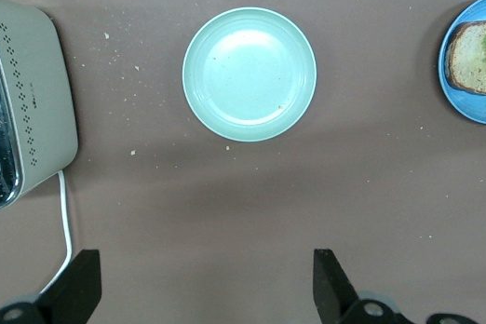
Query: If the toaster were dragged vertically to the bottom of the photo, would the bottom-left quarter contain it?
Result: yes
Query: Turning the photo upside down by spinning it 180 degrees, on which side would the toaster appear, left or right?
Result: right
